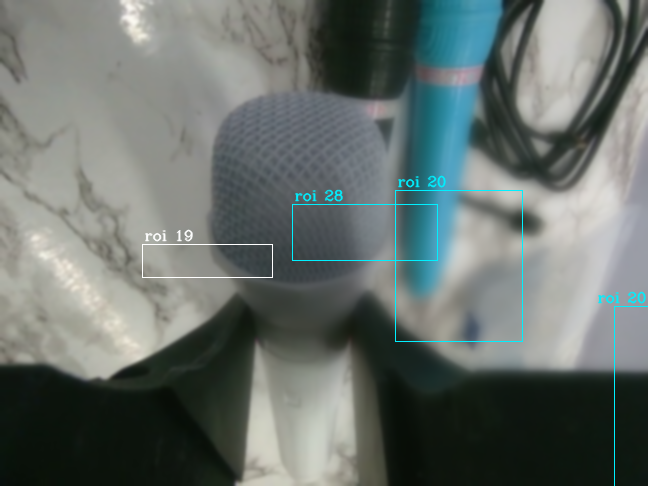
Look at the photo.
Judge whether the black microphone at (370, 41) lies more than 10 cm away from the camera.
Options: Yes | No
Yes
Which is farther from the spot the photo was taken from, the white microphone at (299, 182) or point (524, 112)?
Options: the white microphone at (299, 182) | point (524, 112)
point (524, 112)
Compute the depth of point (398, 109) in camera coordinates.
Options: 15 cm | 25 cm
25 cm
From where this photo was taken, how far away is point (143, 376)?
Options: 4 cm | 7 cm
7 cm
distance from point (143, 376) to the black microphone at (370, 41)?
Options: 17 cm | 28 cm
17 cm
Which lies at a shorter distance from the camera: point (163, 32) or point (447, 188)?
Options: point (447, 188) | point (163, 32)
point (163, 32)
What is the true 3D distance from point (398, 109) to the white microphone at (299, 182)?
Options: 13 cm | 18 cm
18 cm
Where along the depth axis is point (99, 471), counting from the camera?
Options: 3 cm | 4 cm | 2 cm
4 cm
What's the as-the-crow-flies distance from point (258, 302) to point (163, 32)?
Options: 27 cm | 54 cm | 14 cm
14 cm
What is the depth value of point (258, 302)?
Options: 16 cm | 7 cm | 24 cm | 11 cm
11 cm
